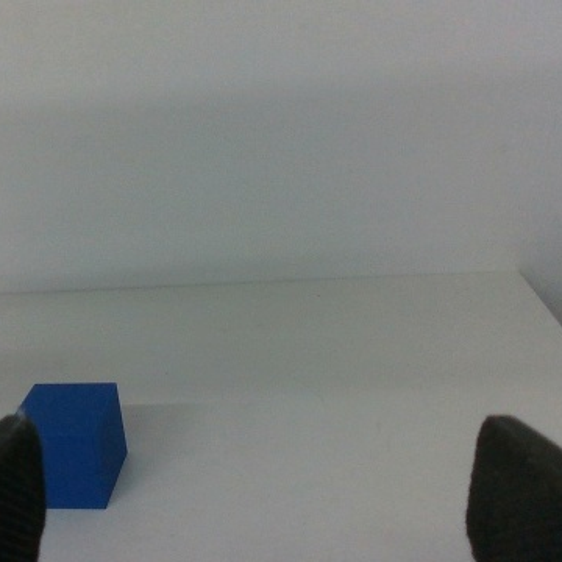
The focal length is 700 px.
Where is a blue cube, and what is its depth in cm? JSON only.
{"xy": [72, 411], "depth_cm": 39.1}
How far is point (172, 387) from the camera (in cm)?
50.1
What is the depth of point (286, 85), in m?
0.582
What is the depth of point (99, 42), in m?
0.579
